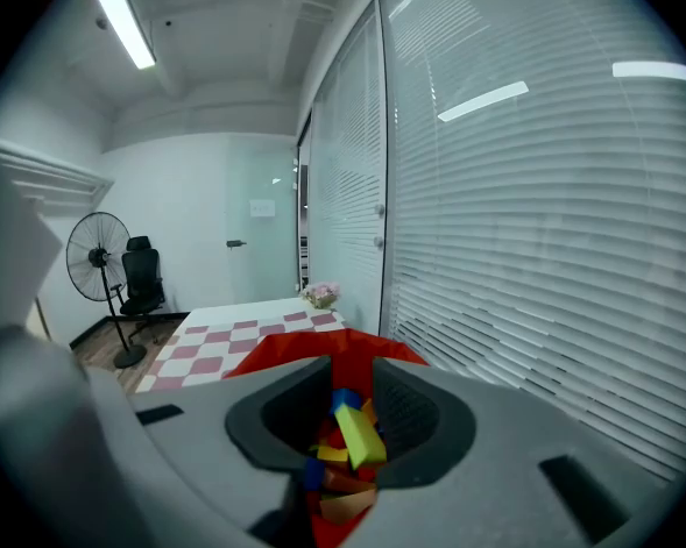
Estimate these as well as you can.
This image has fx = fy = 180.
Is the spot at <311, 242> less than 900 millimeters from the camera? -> no
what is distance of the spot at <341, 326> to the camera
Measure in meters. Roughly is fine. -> The spot at <341, 326> sits about 0.58 meters away.
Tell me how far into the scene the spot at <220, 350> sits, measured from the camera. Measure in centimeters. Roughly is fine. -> Around 42 centimeters.
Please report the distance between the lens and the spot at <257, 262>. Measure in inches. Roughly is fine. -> That's 87 inches.
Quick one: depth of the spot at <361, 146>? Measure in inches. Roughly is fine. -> 24 inches from the camera.
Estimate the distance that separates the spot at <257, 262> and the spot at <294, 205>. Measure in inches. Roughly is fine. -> They're about 36 inches apart.
